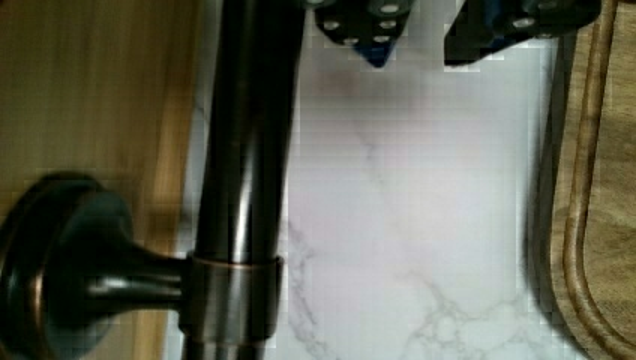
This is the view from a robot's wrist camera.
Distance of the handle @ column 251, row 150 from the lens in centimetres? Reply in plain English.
Close to 11.2 centimeters.
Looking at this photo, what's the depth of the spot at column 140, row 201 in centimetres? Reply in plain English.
The depth is 16.5 centimeters.
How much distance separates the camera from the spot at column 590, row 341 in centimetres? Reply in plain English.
Its depth is about 18.6 centimeters.
